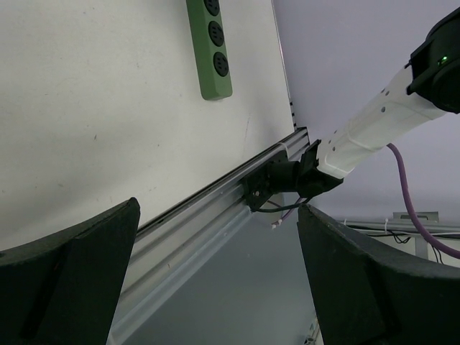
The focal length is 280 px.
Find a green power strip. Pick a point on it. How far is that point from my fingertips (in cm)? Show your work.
Where the fingertips would meet: pixel (217, 207), depth ≈ 14.9 cm
Green power strip: pixel (205, 17), depth ≈ 40.2 cm
Ahead = object depth − fingertip depth = 40.2 − 14.9 = 25.3 cm
Right of the fingertips ≈ -2.8 cm
Down from the fingertips ≈ -24.3 cm
Straight-line distance = √(ahead² + right² + down²) = √(25.3² + (-2.8)² + (-24.3)²) = 35.2 cm
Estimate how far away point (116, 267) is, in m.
0.12
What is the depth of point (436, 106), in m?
0.30
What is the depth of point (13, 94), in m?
0.23
